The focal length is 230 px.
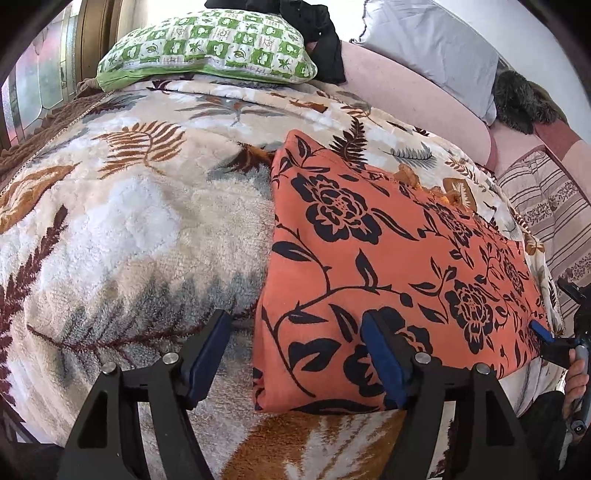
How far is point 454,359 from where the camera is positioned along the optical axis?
12.1cm

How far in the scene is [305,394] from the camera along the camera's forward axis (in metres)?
0.090

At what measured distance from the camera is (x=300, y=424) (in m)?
0.103

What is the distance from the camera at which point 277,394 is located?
87 mm

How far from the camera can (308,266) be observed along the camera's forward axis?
135 millimetres

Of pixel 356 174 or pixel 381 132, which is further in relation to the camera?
pixel 381 132

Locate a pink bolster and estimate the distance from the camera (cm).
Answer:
(417, 99), 47.8 cm

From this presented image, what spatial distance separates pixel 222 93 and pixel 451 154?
0.656 meters

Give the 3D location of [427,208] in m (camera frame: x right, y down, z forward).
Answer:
(0.153, -0.052, 0.226)

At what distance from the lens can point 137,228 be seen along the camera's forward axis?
13.2 centimetres

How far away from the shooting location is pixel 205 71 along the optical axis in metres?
0.339

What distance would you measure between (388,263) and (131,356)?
18.1 cm

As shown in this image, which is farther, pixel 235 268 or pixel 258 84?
pixel 258 84

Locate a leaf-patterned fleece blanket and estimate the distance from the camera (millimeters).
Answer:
[129, 221], 131 millimeters

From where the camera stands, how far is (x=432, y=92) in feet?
1.551

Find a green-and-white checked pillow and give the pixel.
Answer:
[207,47]

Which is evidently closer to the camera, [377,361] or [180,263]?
[377,361]

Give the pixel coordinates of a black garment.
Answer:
(325, 40)

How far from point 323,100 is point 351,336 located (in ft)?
1.705

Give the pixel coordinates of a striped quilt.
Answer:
(547, 210)

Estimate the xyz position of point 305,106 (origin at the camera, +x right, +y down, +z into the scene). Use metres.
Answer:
(0.020, -0.263, 0.344)

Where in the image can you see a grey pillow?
[432,44]

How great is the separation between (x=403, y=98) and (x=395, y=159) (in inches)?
12.79
